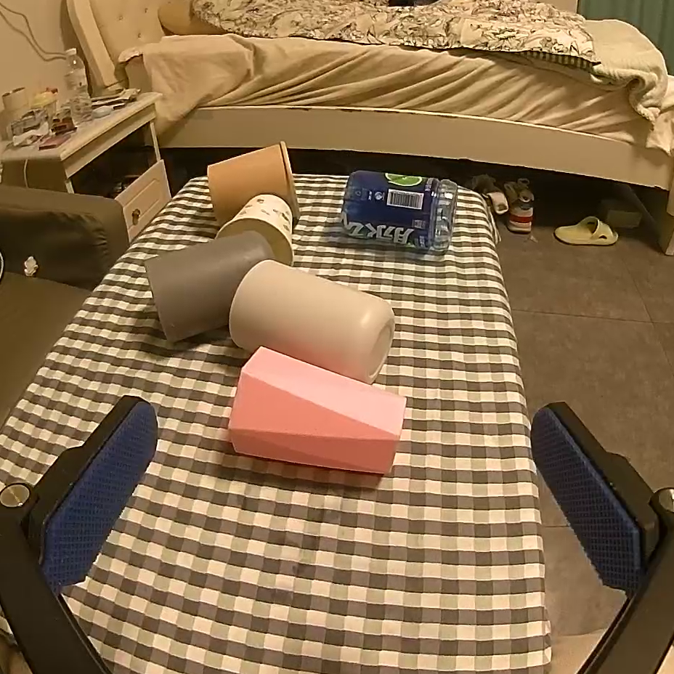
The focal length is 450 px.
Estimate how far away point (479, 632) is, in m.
0.18
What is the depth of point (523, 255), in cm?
133.7
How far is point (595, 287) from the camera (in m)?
1.21
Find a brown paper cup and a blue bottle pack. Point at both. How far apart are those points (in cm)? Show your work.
Brown paper cup: at (248, 176), depth ~ 45.0 cm
Blue bottle pack: at (409, 212), depth ~ 42.9 cm
Gap in the image plane ~ 16.9 cm
Depth gap = 45.0 - 42.9 = 2.1 cm
Straight-line distance = sqrt(gap in the image plane**2 + depth gap**2) = sqrt(16.9**2 + 2.1**2) = 17.0 cm
